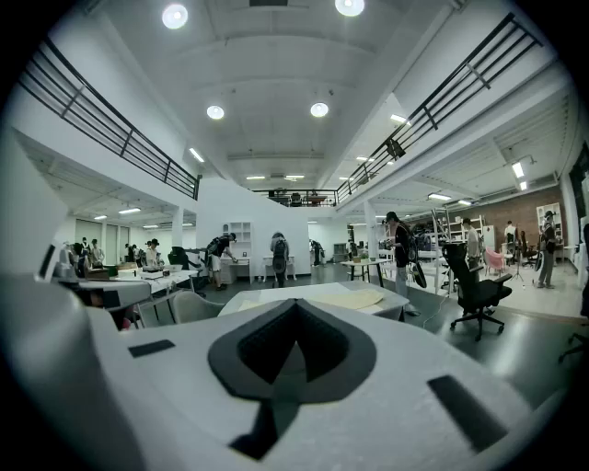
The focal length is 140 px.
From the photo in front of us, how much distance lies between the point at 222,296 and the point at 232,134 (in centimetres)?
652.2

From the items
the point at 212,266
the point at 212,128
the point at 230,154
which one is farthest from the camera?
the point at 230,154

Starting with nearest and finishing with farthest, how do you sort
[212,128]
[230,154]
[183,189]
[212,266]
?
[212,266]
[183,189]
[212,128]
[230,154]

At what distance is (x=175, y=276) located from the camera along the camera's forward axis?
1504 millimetres

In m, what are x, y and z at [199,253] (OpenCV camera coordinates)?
(-2.724, 0.647, 3.386)

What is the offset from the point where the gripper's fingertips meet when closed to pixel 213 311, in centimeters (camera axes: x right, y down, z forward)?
(-70.4, 64.4, 88.2)

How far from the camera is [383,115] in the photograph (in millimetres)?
3666

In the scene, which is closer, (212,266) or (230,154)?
(212,266)

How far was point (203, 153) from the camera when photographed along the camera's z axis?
15.828 ft

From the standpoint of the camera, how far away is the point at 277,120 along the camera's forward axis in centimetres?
466.3

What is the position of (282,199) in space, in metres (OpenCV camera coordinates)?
(-0.660, -1.479, 6.469)

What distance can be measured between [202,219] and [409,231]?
5686 millimetres

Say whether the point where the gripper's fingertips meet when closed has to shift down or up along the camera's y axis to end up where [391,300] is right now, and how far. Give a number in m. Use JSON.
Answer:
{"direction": "down", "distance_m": 0.396}

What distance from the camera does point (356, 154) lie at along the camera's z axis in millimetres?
6065

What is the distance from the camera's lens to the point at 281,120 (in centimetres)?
467.3

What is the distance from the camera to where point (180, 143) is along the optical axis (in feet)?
11.22

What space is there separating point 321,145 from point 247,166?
460.9cm

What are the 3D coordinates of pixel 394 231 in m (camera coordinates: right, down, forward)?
(1.633, 0.018, 2.054)

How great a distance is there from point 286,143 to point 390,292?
7.11 m

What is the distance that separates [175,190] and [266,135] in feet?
14.62

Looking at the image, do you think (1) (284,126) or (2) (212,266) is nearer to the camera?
(2) (212,266)

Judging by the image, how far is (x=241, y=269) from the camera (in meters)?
4.40

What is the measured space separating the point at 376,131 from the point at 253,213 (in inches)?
228.66

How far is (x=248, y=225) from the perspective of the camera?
14.427ft

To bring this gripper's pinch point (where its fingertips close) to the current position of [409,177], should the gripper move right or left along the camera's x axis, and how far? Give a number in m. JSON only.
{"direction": "right", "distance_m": 2.365}

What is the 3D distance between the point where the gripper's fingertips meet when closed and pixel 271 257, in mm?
4255

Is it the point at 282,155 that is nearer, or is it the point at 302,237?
the point at 302,237
